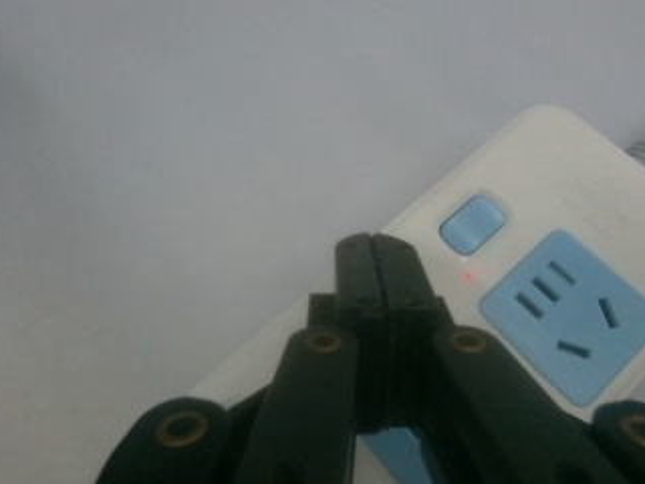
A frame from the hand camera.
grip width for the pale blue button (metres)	0.011
